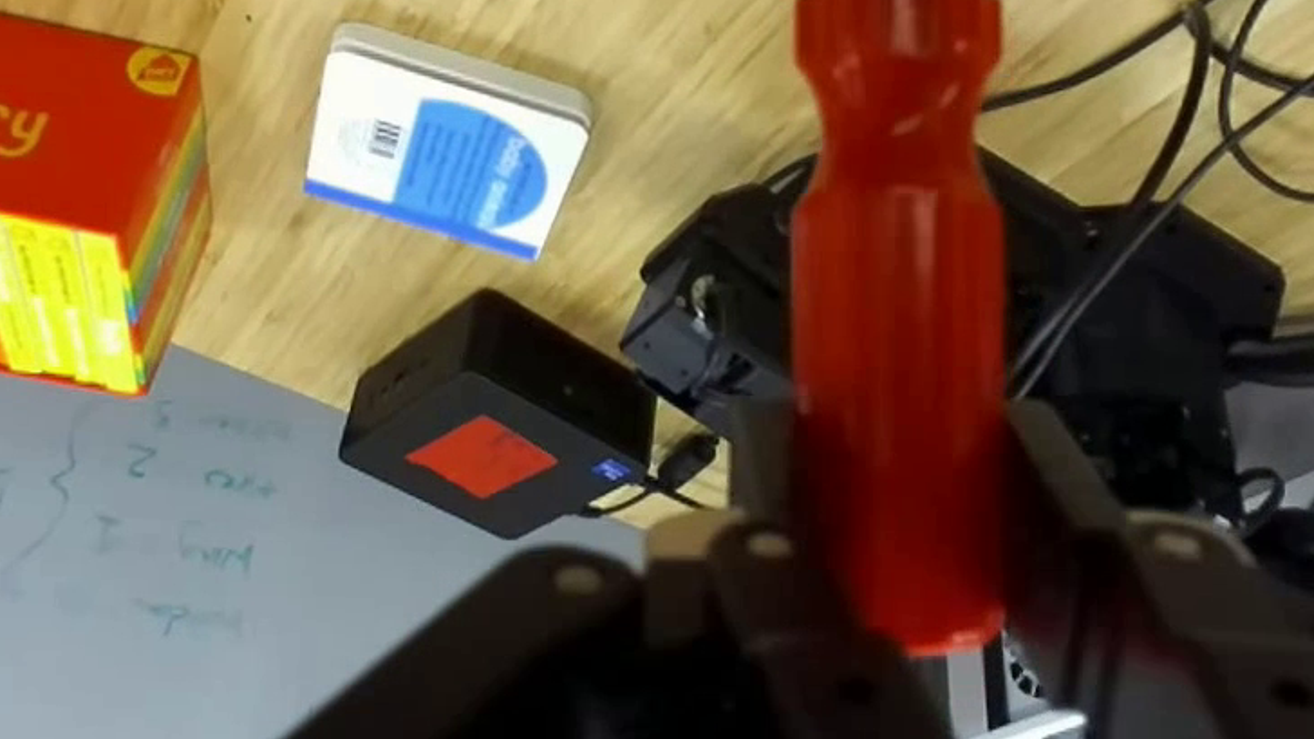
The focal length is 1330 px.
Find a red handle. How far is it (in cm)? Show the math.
Position in the image: (901, 356)
Opposite edges: (792, 315), (1003, 313)
Size in pixels = sqrt((1003 - 792)**2 + (315 - 313)**2) = 211 px
Real size ~ 2.5 cm
Depth = focal length * real size / size in pixels = 1330 * 2.5 / 211 = 15.8 cm
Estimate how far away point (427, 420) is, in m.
0.628
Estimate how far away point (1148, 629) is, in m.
0.117
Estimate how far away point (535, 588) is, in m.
0.117
